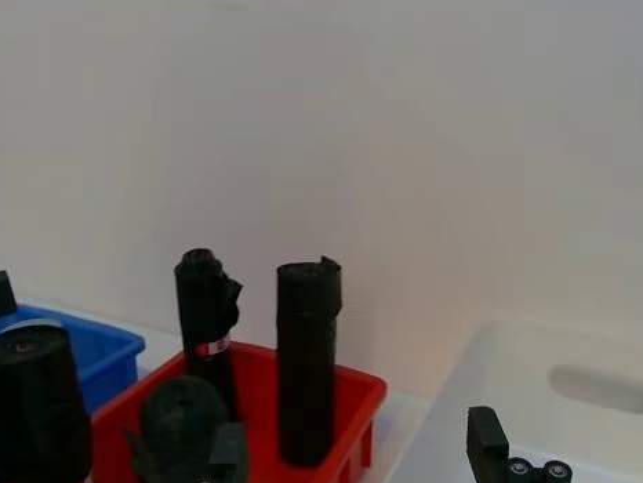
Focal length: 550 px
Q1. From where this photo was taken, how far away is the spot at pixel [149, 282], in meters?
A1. Approximately 0.625 m.

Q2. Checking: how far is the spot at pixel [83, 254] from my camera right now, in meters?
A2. Close to 0.655 m.

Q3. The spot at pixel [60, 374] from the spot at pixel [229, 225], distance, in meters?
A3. ~0.290 m

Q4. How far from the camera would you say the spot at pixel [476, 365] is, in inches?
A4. Looks like 16.1 in.

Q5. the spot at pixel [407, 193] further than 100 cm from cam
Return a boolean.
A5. false

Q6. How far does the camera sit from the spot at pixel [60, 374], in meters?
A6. It's 0.283 m away.

